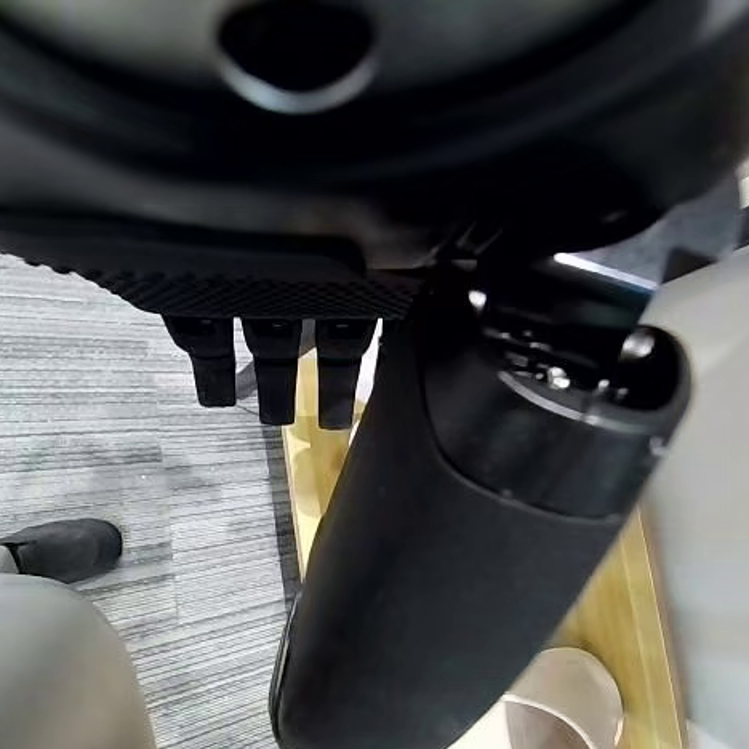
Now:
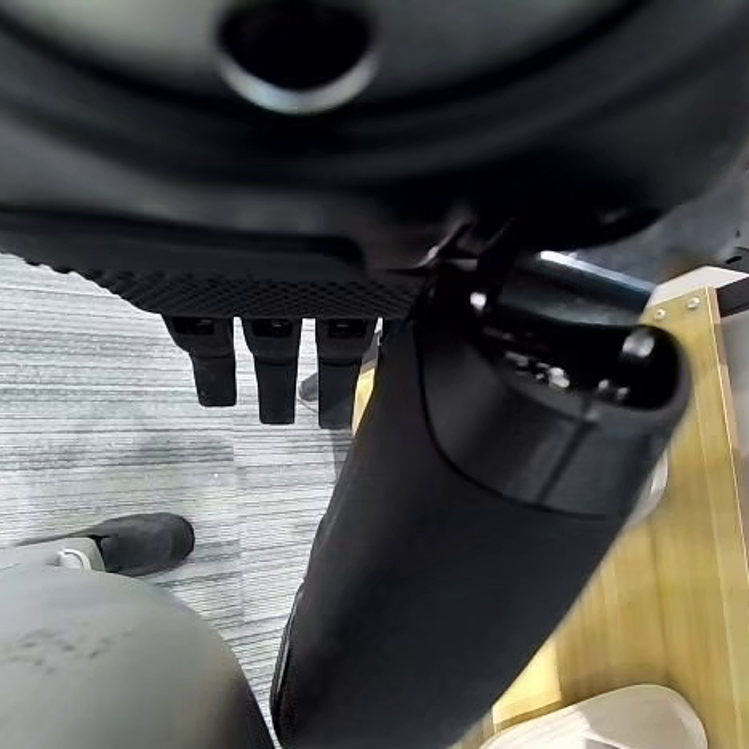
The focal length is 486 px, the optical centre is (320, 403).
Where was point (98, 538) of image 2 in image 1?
[13, 546]
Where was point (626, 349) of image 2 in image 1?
on the gripper
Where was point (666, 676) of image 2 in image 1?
[580, 639]
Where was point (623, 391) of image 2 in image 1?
on the gripper
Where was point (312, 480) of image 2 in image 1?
[245, 478]
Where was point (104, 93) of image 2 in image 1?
on the gripper
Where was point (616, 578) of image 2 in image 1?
hidden
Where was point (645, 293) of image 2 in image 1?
on the gripper
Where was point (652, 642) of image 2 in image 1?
hidden
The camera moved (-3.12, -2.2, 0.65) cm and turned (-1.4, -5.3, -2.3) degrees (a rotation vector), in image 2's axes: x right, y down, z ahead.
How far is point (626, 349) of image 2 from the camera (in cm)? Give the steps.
Match in image 1: it moves with the camera, so can't triangulate
Depth by eye ≈ 5.6 cm
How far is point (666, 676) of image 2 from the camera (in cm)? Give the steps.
Match in image 1: (580, 639)
Lens distortion: small
With the camera's turn undone = (580, 639) rotated by (1.4, 5.3, 2.3) degrees = (627, 649)
Disparity in x = 627 - 666 = -39 px
Pixels from centre = 627 - 320 = 307 px
Depth = (focal length · move right - pixels from centre · move ahead) / disparity = (486 · (-3.12) - 307 · 0.65) / (-39) = (-1516.32 - 199.55) / (-39) = -1715.87 / (-39) = 44.0 cm
